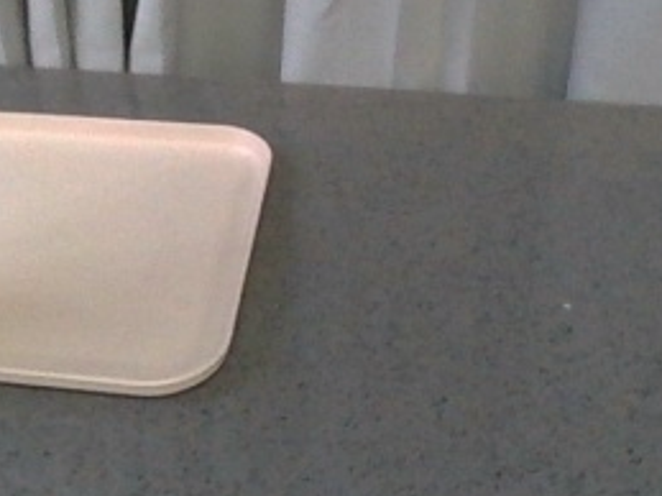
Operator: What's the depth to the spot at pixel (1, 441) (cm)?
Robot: 42.3 centimetres
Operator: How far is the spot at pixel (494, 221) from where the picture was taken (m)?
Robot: 0.570 metres
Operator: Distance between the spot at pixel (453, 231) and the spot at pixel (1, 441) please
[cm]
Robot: 26.3 centimetres
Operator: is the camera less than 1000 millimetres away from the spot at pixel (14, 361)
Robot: yes
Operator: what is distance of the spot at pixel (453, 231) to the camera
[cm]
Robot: 56.2 centimetres
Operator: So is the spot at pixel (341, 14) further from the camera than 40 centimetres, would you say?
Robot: yes
